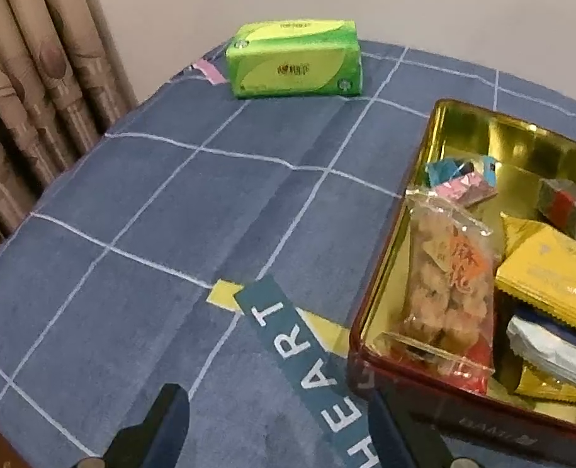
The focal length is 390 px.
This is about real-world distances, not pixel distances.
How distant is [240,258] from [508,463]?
20.2cm

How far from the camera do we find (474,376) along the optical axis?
14.3 cm

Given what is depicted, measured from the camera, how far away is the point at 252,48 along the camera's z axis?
0.354 m

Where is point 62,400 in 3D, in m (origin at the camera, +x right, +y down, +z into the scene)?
(-0.139, 0.097, 0.190)

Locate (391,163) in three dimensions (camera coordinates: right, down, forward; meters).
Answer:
(0.084, -0.058, 0.302)

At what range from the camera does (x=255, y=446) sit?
16.9 cm

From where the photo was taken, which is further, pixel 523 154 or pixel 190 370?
pixel 523 154

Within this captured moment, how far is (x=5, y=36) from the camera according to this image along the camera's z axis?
0.498 metres

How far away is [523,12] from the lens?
36.3 centimetres

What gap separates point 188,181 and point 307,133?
0.371 feet

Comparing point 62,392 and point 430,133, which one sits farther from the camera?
point 430,133

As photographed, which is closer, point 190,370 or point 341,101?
point 190,370

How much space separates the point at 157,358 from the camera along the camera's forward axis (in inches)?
8.13

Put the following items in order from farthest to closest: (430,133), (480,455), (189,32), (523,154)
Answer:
(189,32), (523,154), (430,133), (480,455)

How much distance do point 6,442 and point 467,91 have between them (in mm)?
536

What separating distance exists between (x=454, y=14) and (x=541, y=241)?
15.04 inches

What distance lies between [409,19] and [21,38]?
26.62 inches

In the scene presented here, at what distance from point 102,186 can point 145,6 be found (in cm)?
50.0

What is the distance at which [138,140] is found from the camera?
0.366m

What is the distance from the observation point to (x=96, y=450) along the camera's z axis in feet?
0.556

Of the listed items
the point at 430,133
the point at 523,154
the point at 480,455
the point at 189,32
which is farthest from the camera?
the point at 189,32

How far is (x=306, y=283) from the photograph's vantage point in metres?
0.232

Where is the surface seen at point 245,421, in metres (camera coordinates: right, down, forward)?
(-0.022, 0.094, 0.178)
